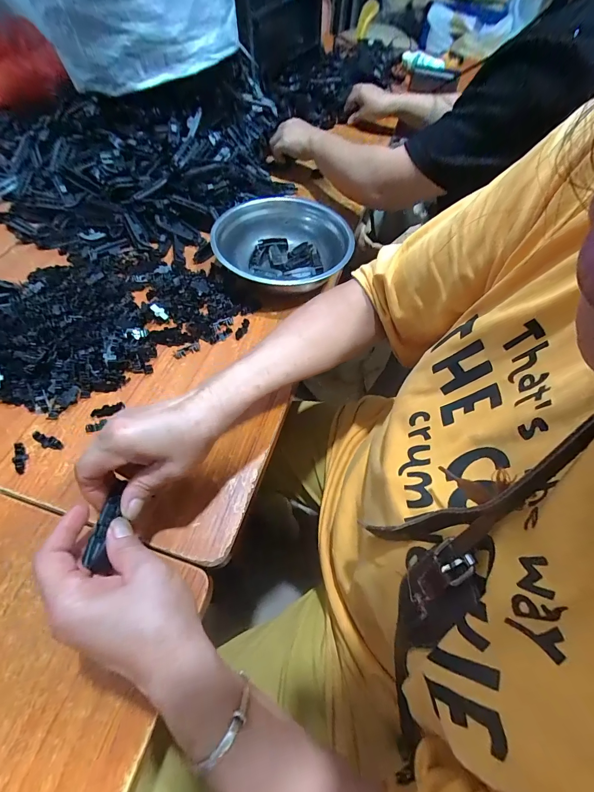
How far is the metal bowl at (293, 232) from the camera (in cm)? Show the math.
Endpoints: (209, 243), (354, 243)
Real size ≈ 22.0 cm
Size in pixels = 354 - 209 = 145 px
Focal length ≈ 340 px
Distance from the camera = focal length * real size / size in pixels = 340 * 22.0 / 145 = 51.6 cm
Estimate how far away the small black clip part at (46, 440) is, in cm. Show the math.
Endpoints: (32, 436), (64, 447)
Real size ≈ 3.6 cm
Size in pixels = sqrt((64 - 32)^2 + (447 - 436)^2) = 34 px
Distance from the camera = focal length * real size / size in pixels = 340 * 3.6 / 34 = 36.0 cm
